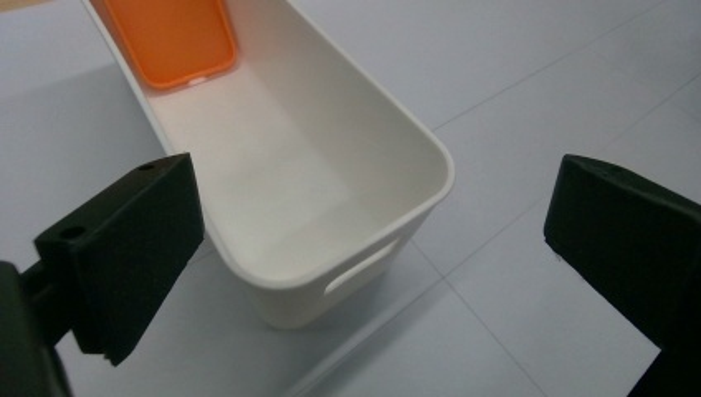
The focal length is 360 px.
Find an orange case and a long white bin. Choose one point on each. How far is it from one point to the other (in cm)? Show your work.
Orange case: pixel (176, 35), depth ~ 26.6 cm
Long white bin: pixel (324, 169), depth ~ 25.0 cm
Gap across the image ~ 15.1 cm
Depth gap = 26.6 - 25.0 = 1.6 cm
Straight-line distance = sqrt(gap across the image**2 + depth gap**2) = sqrt(15.1**2 + 1.6**2) = 15.2 cm
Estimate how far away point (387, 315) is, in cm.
20.5
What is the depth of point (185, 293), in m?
0.199
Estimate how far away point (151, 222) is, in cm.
7.3
